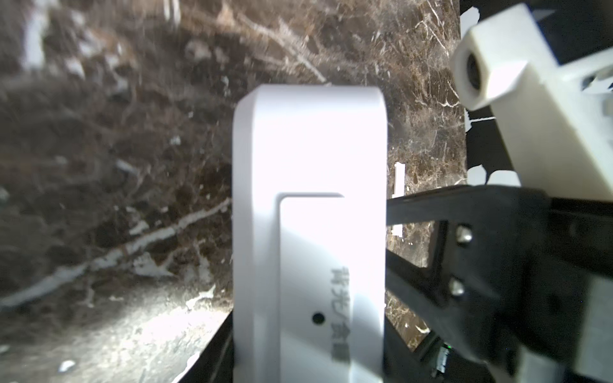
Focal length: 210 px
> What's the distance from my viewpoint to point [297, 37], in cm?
19.6
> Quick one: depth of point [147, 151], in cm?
12.3
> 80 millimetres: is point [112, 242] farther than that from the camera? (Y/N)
Y.
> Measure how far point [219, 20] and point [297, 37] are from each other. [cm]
7.2
